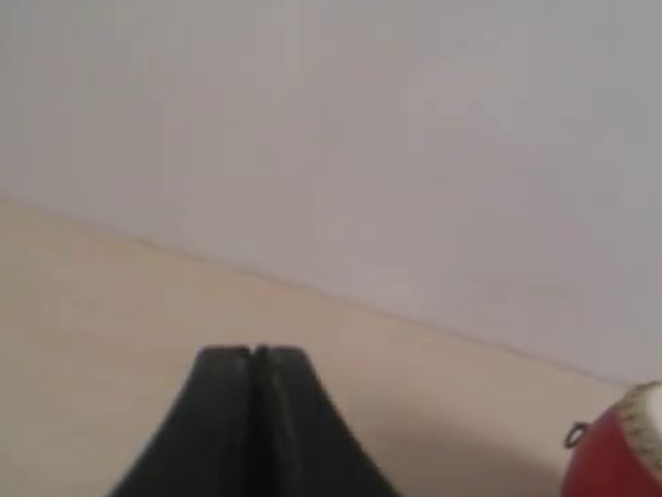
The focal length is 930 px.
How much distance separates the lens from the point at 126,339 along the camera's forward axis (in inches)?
23.87

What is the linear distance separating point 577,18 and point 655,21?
52 millimetres

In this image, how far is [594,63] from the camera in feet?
2.156

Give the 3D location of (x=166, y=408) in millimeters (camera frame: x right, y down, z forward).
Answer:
(-99, 96, 567)

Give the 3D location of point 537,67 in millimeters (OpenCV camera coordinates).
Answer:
(143, -126, 657)

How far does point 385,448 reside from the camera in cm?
60.5

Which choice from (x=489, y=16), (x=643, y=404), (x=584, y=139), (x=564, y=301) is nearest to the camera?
(x=643, y=404)

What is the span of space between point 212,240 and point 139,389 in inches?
6.93

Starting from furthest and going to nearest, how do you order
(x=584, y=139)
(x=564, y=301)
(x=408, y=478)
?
(x=564, y=301) → (x=584, y=139) → (x=408, y=478)

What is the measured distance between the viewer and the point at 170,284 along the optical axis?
0.678m

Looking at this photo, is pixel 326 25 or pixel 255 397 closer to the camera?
pixel 255 397

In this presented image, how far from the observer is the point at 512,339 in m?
0.778

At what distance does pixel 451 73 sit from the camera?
65.7cm

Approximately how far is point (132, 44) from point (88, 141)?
84 millimetres

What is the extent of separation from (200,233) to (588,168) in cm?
29.1

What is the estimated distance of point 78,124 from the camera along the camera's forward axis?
0.665 m

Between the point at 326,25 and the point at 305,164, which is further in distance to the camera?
the point at 305,164

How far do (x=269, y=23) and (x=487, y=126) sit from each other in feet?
0.573

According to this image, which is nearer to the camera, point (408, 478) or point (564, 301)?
point (408, 478)

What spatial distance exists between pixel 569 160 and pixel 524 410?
0.596 ft

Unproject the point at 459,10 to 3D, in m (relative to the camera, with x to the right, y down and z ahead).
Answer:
(0.087, -0.161, 0.633)

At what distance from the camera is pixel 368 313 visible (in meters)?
0.738

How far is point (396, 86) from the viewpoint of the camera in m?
0.660
